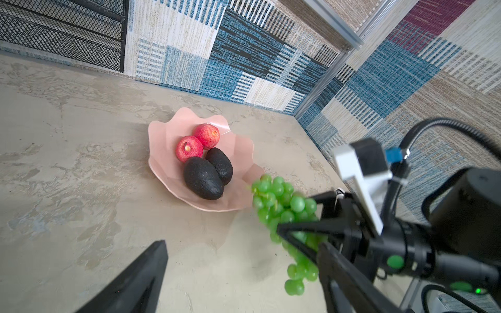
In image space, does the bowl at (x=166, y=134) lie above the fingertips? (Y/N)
Y.
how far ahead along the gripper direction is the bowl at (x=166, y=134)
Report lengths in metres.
About 0.286 m, forward only.
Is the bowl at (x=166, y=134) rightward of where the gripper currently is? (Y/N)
N
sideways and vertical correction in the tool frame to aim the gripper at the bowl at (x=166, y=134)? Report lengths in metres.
Go 0.153 m to the left and 0.048 m down.
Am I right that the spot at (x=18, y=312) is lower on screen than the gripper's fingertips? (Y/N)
Y.
